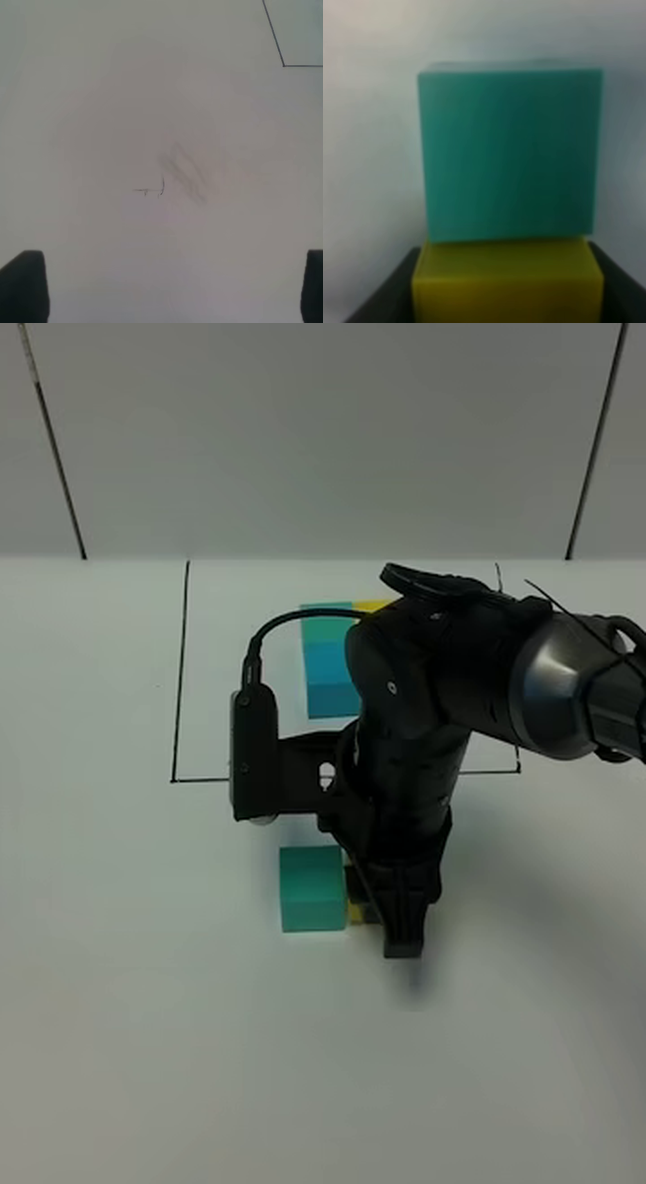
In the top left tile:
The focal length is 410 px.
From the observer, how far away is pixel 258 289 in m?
0.328

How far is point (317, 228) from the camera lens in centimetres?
35.8

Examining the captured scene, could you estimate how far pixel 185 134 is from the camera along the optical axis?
1.352 feet

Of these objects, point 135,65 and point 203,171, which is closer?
point 203,171

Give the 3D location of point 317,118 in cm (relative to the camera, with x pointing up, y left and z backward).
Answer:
(4.4, -16.2, -42.7)

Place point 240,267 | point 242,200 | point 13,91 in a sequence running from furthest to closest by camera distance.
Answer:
1. point 13,91
2. point 242,200
3. point 240,267

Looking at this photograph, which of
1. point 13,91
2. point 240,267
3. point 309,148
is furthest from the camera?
point 13,91

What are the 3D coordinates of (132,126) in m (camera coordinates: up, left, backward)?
(0.036, 0.029, -0.417)

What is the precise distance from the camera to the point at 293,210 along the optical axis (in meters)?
0.367

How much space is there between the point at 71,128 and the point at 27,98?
0.064 meters

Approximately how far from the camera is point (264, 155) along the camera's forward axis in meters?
0.400

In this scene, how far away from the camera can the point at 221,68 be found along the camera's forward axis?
46.6 centimetres

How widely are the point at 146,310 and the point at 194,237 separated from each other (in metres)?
0.072

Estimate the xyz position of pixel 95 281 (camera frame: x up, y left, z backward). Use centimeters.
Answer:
(-9.6, 5.2, -32.9)

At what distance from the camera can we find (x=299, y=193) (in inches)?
14.87

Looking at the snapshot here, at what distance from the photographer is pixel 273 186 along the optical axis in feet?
1.248

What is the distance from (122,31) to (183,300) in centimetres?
32.6

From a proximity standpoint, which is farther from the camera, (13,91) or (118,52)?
(118,52)

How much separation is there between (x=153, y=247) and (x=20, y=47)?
0.290 metres

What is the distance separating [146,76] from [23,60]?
140 mm

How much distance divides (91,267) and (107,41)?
27.5 centimetres

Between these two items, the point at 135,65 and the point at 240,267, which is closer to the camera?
the point at 240,267

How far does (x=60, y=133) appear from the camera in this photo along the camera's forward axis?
41.0 centimetres
